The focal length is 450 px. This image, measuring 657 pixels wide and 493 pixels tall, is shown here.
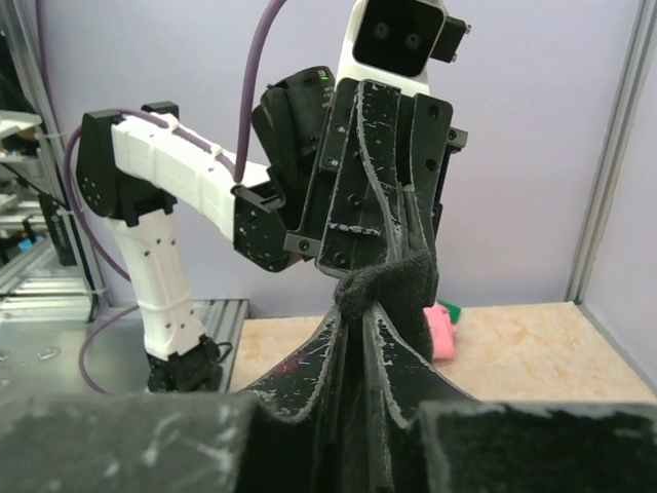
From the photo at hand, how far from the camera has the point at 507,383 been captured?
724 mm

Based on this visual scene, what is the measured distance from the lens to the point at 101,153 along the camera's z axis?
461mm

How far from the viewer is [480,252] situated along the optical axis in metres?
0.926

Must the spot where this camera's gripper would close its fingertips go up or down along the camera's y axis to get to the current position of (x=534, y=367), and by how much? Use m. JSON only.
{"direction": "down", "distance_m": 0.194}

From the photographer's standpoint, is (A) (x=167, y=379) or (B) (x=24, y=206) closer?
(A) (x=167, y=379)

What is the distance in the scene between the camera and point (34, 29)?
28.59 inches

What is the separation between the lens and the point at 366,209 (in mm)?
219

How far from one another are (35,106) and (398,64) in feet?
2.458

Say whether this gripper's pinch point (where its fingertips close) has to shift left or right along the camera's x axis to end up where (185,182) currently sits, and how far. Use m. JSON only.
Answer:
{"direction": "left", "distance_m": 0.138}

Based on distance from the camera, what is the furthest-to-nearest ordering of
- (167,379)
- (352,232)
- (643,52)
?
(643,52) > (167,379) > (352,232)

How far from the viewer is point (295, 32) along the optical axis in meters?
0.722

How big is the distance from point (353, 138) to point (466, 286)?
0.813m

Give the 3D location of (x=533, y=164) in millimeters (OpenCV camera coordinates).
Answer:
(401, -160, 834)

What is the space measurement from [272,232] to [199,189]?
0.333 ft

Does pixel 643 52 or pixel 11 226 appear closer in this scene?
pixel 643 52

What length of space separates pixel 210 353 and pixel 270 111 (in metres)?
0.426

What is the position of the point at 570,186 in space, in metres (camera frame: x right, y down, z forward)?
(0.489, -0.122, 0.855)

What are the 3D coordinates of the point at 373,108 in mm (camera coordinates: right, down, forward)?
(22, -67, 216)

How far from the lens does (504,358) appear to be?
77.8 centimetres

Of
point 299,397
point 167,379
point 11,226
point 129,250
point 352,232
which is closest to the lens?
point 299,397

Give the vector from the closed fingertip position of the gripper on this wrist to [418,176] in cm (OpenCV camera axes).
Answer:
(3.2, -5.4, 5.5)

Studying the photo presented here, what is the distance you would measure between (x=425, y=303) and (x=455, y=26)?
16.2 centimetres

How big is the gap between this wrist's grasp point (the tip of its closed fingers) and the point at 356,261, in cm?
7.0

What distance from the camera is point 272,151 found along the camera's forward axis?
0.329m

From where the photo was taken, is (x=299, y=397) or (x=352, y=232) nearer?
(x=299, y=397)

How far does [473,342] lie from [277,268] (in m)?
0.578

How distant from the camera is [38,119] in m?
0.771
